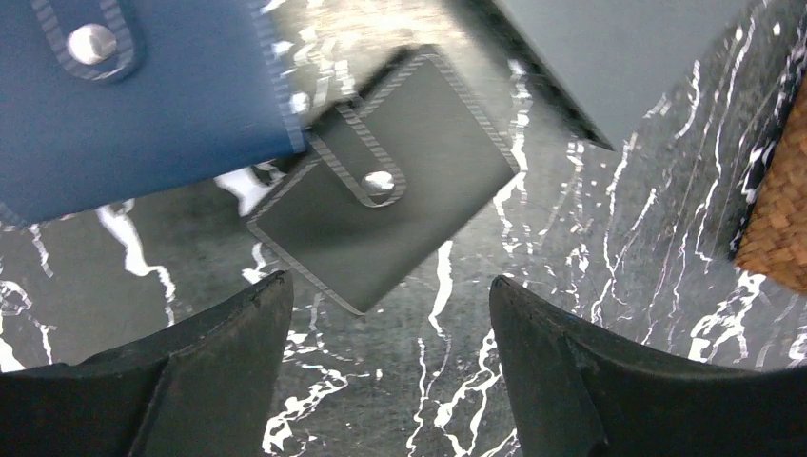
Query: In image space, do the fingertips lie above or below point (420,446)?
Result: above
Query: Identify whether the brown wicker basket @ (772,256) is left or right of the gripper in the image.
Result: right
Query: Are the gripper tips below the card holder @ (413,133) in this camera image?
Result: yes
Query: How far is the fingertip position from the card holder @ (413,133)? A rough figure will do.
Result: 6 cm
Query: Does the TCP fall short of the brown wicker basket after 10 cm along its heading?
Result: no
